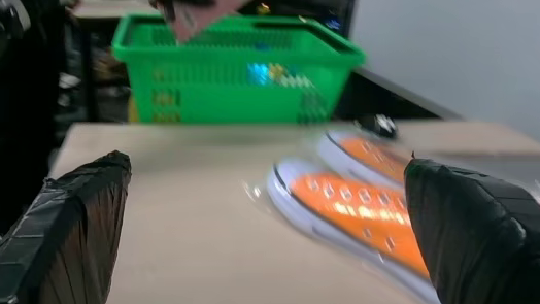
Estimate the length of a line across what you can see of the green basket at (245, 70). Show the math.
Physical span ≈ 35.7 cm
Edge pixels: (127, 68), (349, 72)
Span in pixels = sqrt((349 - 127)^2 + (72 - 68)^2) = 222 px
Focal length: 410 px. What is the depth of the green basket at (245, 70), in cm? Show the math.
Distance = focal length * physical span / span in pixels = 410 * 35.7 / 222 = 65.9 cm
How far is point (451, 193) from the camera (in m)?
0.08
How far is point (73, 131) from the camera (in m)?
0.61
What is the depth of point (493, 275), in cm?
6.7
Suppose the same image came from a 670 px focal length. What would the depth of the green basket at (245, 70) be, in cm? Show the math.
Distance = focal length * physical span / span in pixels = 670 * 35.7 / 222 = 107.7 cm
